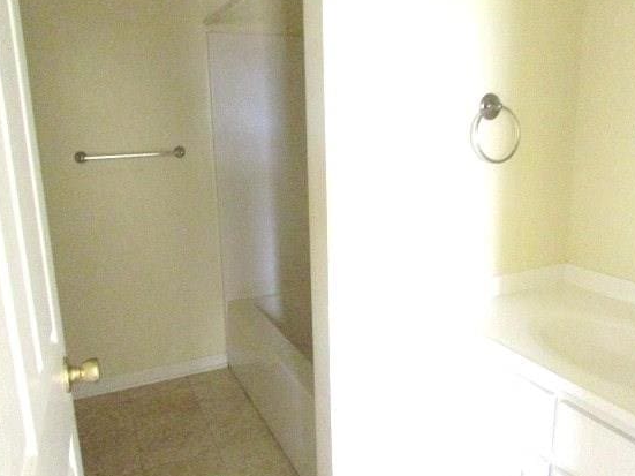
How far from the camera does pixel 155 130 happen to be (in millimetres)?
2558

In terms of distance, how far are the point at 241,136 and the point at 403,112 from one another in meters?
1.54

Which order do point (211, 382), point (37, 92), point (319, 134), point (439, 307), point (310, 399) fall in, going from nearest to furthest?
point (319, 134)
point (439, 307)
point (310, 399)
point (37, 92)
point (211, 382)

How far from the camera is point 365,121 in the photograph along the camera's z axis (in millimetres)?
1305

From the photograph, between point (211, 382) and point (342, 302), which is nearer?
point (342, 302)

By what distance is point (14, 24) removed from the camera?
0.93 m

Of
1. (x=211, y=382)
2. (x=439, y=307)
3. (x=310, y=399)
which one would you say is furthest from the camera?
(x=211, y=382)

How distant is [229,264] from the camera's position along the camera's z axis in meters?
2.86

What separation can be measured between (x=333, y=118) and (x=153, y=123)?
1.57 m

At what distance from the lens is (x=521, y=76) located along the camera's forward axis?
1503 millimetres

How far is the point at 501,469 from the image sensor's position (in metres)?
1.41

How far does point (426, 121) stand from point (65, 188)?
184 centimetres

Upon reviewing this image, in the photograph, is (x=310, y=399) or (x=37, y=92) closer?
(x=310, y=399)

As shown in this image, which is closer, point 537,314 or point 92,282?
point 537,314

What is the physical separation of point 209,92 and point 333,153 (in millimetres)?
1571

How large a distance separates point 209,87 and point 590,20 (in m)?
1.79

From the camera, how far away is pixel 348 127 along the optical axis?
1287 millimetres

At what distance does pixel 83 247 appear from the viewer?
2.53 m

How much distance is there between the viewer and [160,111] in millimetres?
2548

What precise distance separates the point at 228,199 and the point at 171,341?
85 centimetres

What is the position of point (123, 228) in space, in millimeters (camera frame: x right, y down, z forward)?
(-980, -48, 2596)

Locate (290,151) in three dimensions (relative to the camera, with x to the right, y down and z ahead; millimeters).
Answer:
(-151, -498, 2897)

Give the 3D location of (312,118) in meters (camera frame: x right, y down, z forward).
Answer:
(-0.01, -0.31, 1.31)
